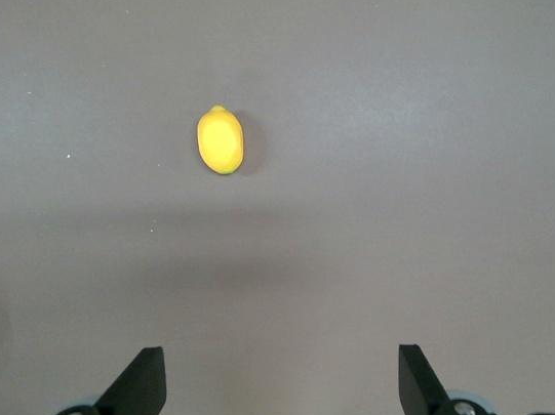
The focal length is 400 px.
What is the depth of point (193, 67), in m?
0.553
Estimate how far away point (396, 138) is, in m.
0.567
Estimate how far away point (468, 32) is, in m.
0.546
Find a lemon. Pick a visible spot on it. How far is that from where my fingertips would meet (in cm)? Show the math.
Where the fingertips would meet: pixel (282, 352), depth ~ 16.4 cm
Lemon: pixel (220, 135), depth ~ 51.1 cm
Ahead = object depth - fingertip depth = 51.1 - 16.4 = 34.7 cm
Right of the fingertips ~ -10.3 cm
Down from the fingertips ~ -15.4 cm
Straight-line distance = sqrt(ahead**2 + right**2 + down**2) = sqrt(34.7**2 + (-10.3)**2 + (-15.4)**2) = 39.3 cm
